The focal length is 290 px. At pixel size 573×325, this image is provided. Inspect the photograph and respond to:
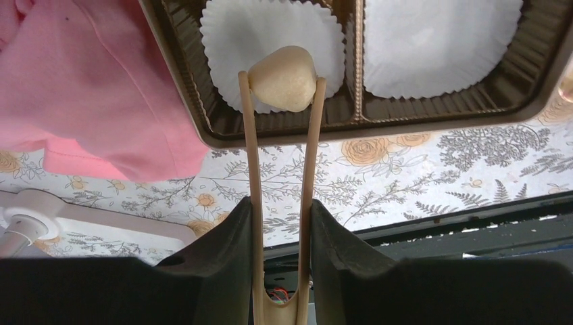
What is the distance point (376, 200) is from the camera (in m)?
0.296

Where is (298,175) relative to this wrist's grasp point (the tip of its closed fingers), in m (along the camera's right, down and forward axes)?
(0.012, -0.009, 0.130)

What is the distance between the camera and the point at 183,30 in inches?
6.16

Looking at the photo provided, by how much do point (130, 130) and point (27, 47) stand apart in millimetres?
55

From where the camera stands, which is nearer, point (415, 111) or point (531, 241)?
point (415, 111)

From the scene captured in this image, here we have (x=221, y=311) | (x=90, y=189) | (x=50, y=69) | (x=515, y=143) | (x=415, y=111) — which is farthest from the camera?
(x=90, y=189)

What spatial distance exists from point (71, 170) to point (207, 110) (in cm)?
12.6

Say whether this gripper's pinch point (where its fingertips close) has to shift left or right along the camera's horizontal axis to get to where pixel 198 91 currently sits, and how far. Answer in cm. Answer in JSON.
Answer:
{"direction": "left", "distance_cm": 5.1}

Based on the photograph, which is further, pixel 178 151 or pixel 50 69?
pixel 178 151

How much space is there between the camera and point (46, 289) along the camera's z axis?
1.26 inches

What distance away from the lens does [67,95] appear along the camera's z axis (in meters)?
0.135

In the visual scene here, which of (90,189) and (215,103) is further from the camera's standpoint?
(90,189)

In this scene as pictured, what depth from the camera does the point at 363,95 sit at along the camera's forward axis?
188 millimetres

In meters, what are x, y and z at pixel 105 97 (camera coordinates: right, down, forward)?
(-0.091, -0.034, 0.143)

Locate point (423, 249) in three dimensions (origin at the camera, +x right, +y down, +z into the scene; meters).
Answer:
(0.161, 0.100, 0.344)

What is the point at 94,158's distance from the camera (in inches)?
8.05

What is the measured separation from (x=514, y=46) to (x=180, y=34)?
190 millimetres

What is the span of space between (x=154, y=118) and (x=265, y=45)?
0.089 meters

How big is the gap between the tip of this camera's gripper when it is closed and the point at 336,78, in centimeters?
9.5

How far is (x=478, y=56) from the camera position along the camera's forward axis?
0.185 meters

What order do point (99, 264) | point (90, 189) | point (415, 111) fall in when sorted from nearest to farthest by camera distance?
point (99, 264), point (415, 111), point (90, 189)

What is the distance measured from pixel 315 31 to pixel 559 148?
229mm

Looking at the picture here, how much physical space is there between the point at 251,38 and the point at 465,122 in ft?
0.469

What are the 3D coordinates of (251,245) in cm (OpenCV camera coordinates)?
(-1.4, 3.1, 11.2)

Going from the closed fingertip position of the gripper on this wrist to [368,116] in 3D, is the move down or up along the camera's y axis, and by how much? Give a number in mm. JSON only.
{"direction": "up", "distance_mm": 49}

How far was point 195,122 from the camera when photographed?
0.173 meters

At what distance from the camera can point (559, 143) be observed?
236 millimetres
